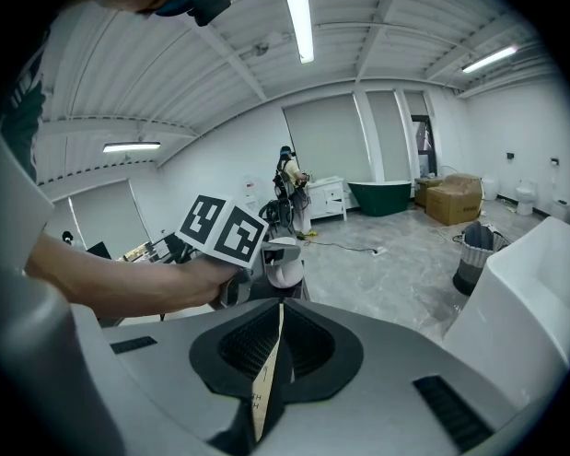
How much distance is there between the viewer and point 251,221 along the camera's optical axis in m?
0.166

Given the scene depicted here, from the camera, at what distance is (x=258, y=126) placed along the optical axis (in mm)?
2568

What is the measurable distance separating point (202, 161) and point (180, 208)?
5.355 ft

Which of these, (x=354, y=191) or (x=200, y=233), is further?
(x=354, y=191)

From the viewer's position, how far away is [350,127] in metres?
2.346

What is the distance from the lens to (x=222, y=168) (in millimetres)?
2977

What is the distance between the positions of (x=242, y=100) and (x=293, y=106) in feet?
3.472

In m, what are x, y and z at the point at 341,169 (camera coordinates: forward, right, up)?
(2.699, 1.186, 1.249)

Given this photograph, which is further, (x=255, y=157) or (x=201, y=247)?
(x=255, y=157)

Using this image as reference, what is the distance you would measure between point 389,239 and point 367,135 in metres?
2.142

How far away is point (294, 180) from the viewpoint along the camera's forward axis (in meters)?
1.913

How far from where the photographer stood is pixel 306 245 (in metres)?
2.028

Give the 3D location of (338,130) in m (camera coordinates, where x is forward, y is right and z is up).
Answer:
(2.417, 1.095, 2.009)

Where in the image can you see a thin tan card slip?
[265, 380]

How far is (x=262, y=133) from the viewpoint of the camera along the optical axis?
260.8 cm

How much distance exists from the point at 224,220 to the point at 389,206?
108.99 inches

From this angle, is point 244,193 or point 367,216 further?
point 244,193

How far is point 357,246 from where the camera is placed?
5.294ft
